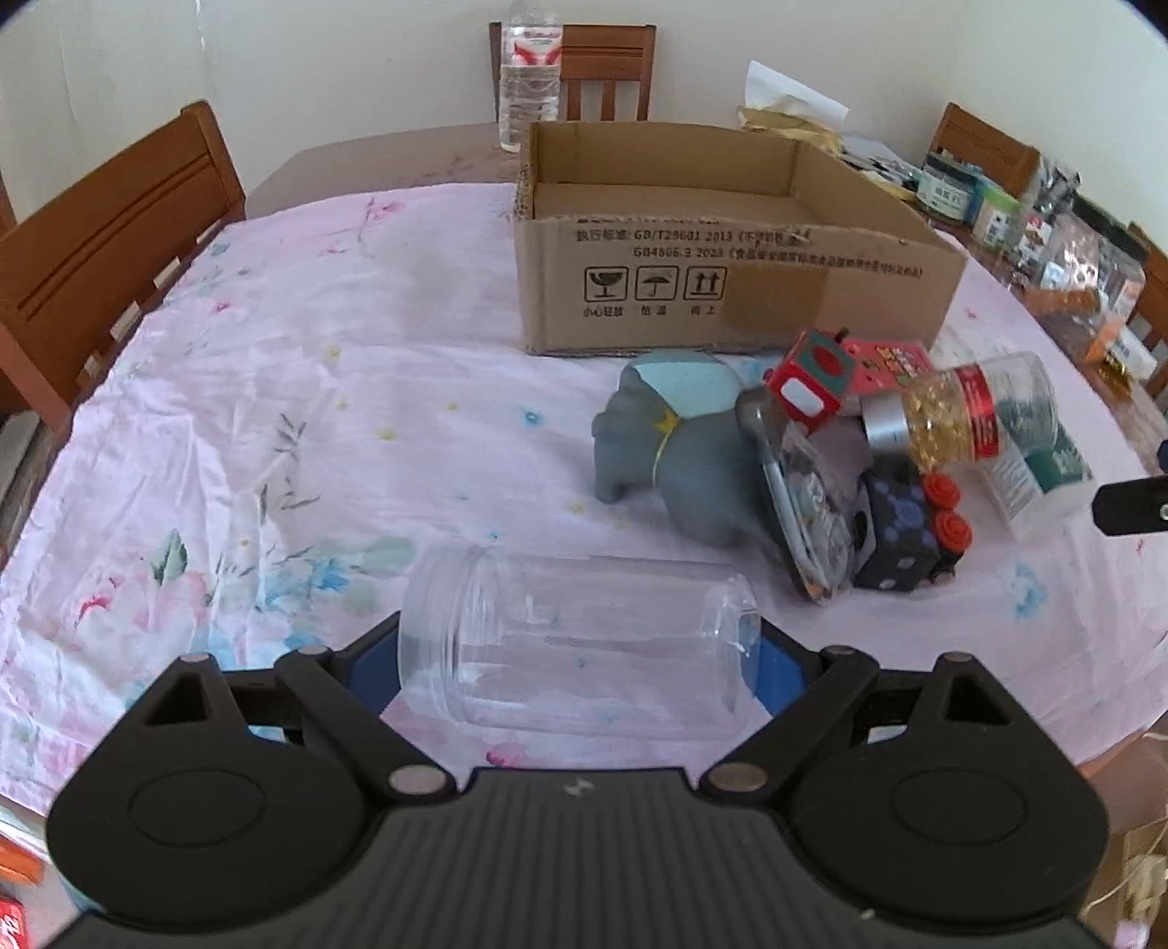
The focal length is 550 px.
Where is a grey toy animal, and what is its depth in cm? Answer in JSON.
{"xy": [703, 466], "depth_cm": 17.7}
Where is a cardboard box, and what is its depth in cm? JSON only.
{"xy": [650, 232], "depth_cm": 22.0}
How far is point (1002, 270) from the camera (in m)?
0.43
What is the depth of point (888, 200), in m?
0.29
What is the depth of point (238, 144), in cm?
100.8
